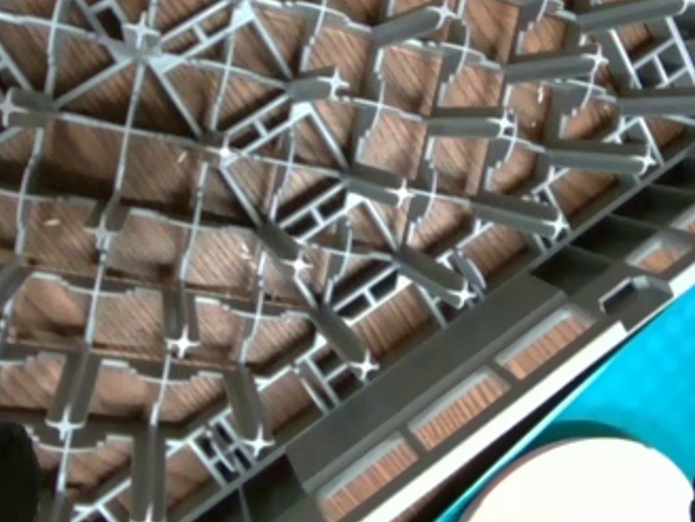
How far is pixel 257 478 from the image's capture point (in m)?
0.365

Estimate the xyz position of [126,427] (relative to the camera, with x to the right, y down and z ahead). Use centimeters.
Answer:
(-11.0, 8.2, 35.0)

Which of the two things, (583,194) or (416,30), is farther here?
(583,194)

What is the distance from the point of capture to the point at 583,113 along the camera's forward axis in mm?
383

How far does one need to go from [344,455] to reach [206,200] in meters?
0.140

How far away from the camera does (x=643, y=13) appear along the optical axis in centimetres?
33.0

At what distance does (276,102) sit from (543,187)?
155 millimetres

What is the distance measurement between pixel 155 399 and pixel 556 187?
0.247 m

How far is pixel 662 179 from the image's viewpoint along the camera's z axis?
39.9 cm

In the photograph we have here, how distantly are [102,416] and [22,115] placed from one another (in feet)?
0.498

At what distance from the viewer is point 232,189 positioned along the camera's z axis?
341 mm

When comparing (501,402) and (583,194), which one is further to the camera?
(583,194)

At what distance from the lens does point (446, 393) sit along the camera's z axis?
0.329 m

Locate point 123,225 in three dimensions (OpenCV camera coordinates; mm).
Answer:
(-107, -17, 334)

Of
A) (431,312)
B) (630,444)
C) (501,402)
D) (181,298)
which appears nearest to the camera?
(501,402)

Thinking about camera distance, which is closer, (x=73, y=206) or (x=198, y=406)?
(x=73, y=206)

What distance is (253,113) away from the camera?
335mm

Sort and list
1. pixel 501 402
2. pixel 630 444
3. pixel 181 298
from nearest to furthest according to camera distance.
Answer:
pixel 501 402, pixel 181 298, pixel 630 444

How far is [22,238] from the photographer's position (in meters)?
0.321

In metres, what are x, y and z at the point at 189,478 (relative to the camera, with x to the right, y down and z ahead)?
(-0.082, 0.113, 0.368)

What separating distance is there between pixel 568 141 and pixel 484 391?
0.476 ft

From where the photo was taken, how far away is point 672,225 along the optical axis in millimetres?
343

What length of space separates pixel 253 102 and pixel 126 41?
0.065 m
